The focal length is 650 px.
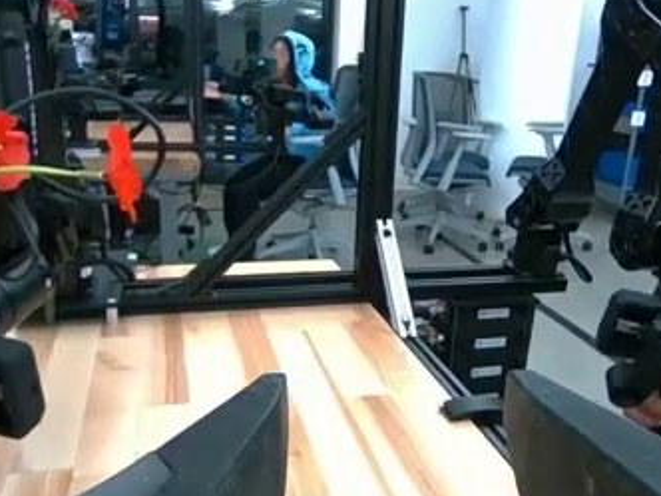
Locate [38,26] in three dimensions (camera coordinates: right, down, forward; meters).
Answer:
(-0.240, -0.181, 0.545)

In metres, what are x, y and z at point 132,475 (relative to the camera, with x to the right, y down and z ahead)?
(-0.021, 0.024, 0.068)

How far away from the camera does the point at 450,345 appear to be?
0.853m

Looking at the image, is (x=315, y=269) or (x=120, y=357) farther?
(x=315, y=269)

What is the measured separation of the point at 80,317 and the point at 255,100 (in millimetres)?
1582

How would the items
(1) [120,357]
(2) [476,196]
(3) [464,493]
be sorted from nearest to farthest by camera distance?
(3) [464,493] → (1) [120,357] → (2) [476,196]

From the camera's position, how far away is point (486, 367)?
870 millimetres

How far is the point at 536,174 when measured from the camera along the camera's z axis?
84.5 cm

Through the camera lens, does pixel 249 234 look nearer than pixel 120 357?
No

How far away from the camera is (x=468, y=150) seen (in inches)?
158.21

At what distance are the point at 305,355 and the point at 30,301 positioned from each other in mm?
285

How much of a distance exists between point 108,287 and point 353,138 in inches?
12.98

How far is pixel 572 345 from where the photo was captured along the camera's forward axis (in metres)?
2.852

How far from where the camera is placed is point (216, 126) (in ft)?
7.836

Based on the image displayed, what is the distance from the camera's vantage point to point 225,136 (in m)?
2.388

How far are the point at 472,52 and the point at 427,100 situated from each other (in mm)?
517

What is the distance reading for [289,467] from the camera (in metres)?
0.474
